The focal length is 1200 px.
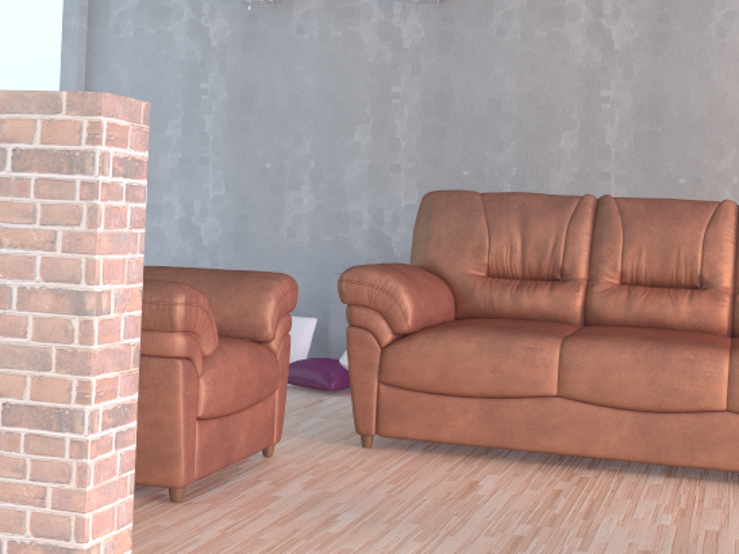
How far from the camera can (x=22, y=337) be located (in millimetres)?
2489

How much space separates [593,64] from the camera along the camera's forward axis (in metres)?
5.72

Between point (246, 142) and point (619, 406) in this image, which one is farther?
point (246, 142)

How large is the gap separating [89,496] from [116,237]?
0.53 metres

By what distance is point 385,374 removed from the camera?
425cm

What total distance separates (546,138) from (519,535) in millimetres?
2968

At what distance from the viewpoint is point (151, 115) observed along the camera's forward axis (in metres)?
6.43

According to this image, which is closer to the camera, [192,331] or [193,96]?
[192,331]

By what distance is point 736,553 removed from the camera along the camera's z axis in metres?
3.11

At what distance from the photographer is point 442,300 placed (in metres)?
4.65

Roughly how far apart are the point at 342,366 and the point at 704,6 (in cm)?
240

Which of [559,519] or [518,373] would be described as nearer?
[559,519]

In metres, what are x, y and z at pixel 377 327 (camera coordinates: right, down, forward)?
(0.03, 0.18, 4.26)

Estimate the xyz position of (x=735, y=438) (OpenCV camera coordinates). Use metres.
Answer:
(1.20, 0.53, 3.91)

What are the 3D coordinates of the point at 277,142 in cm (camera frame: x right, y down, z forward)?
(-48, -70, 622)

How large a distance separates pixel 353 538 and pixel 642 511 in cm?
94

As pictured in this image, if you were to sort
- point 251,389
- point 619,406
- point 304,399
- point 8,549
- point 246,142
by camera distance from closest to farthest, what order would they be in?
point 8,549 < point 251,389 < point 619,406 < point 304,399 < point 246,142

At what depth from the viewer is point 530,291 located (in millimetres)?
4703

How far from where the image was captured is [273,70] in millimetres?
6209

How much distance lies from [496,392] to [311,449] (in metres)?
0.69

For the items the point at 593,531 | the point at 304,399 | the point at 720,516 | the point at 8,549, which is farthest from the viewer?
the point at 304,399

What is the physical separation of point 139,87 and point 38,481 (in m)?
4.24

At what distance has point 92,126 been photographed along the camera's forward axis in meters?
2.43
